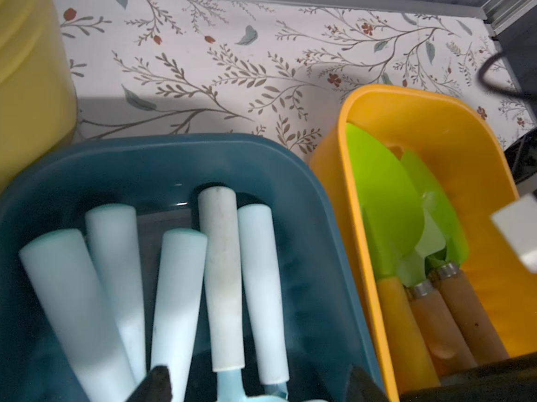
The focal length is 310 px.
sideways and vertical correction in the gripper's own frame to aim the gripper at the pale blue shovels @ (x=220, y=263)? left by 20 millimeters, then down by 20 millimeters
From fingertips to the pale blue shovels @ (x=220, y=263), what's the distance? roughly 87 millimeters
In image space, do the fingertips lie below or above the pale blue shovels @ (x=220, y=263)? below
